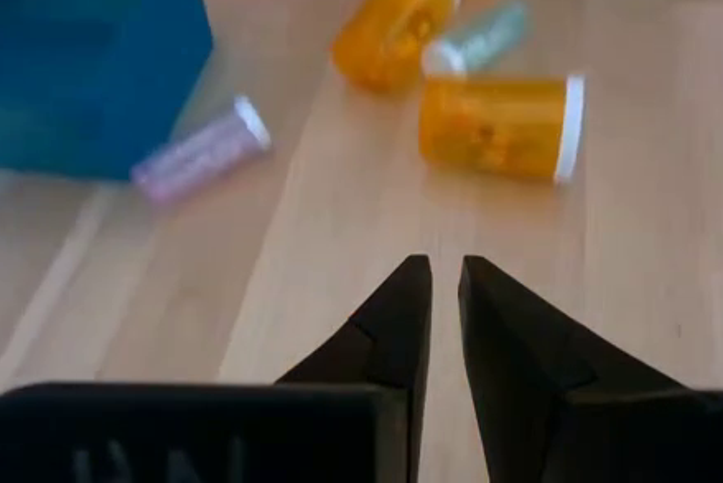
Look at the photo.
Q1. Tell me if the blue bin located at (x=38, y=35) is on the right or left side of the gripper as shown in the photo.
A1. Left

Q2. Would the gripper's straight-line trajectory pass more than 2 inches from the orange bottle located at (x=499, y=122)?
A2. No

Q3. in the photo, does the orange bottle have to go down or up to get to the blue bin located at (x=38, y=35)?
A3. Up

